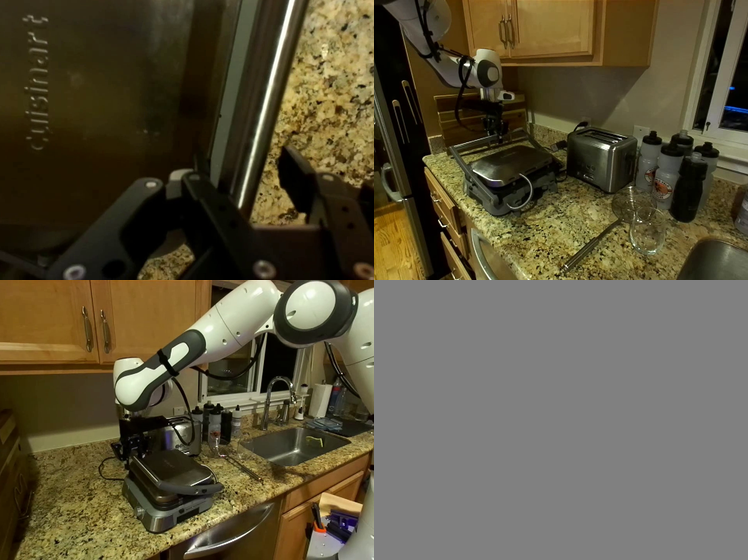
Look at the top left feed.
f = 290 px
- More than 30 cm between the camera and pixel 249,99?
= no
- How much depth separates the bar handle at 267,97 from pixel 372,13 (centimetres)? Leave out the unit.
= 17.6
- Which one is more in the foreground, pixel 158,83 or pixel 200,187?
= pixel 200,187
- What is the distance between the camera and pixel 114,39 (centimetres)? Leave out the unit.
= 16.0
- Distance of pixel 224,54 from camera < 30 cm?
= yes
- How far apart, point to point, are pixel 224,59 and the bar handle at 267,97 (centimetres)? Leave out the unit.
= 6.9
